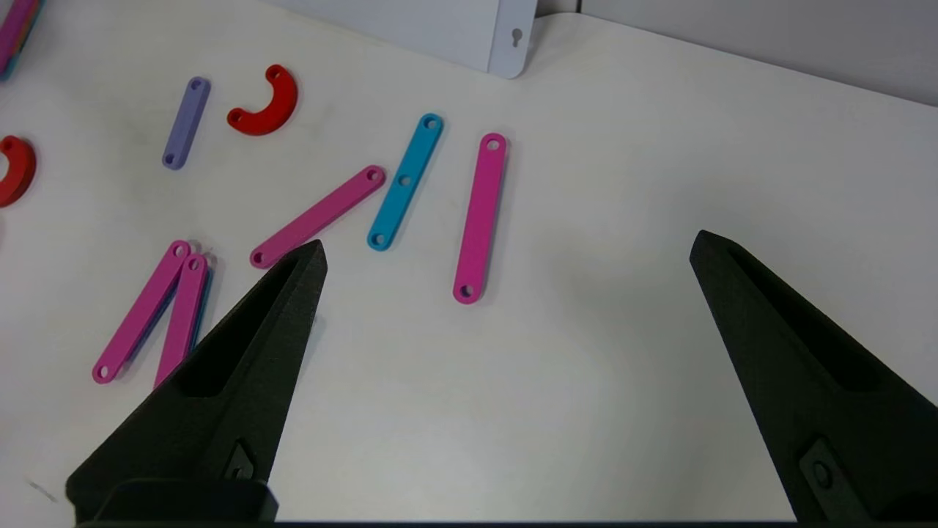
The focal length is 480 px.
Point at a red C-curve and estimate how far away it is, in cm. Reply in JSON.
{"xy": [255, 123], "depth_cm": 41.0}
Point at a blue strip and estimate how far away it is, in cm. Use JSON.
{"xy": [389, 218], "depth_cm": 37.1}
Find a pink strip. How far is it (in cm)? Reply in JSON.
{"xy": [353, 191], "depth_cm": 38.2}
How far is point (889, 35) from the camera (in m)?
0.305
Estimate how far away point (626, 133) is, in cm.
36.3
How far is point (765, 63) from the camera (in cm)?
35.7
